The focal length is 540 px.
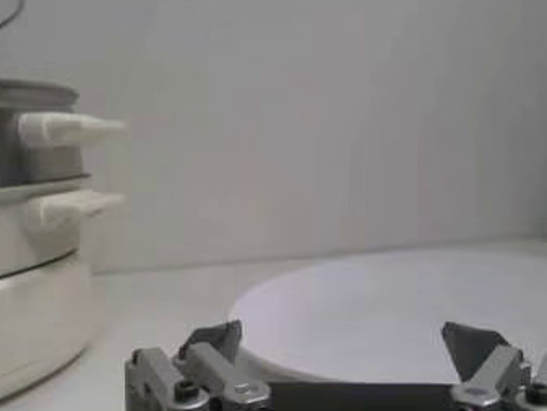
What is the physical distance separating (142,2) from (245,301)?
39.4 cm

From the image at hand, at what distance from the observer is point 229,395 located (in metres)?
0.147

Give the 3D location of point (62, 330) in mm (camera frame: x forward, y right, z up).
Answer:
(412, -155, -93)

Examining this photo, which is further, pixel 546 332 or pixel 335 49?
pixel 335 49

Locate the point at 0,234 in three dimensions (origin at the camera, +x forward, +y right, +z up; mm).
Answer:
(371, -179, -19)

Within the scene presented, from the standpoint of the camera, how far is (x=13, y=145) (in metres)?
0.378

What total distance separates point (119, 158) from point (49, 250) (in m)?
0.279

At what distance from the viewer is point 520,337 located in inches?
14.42

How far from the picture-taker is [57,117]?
38.8 cm

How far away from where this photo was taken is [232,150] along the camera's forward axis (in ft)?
2.194

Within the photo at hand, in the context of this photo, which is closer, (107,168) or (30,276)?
(30,276)

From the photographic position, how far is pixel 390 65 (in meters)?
0.652

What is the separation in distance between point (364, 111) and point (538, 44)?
23.3 cm

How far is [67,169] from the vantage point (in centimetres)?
42.5

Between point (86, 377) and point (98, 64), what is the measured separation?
397 millimetres

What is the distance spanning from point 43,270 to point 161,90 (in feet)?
1.052

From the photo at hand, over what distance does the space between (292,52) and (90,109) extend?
25.2 centimetres

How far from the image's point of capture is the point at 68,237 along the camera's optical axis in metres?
0.431

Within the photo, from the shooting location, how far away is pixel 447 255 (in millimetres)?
565

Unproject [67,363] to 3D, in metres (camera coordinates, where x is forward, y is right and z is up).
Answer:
(0.418, -0.154, -0.119)

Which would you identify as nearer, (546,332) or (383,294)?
(546,332)

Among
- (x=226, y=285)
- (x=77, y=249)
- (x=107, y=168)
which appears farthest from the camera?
(x=107, y=168)

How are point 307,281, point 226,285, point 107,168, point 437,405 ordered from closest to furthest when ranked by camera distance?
point 437,405 < point 307,281 < point 226,285 < point 107,168
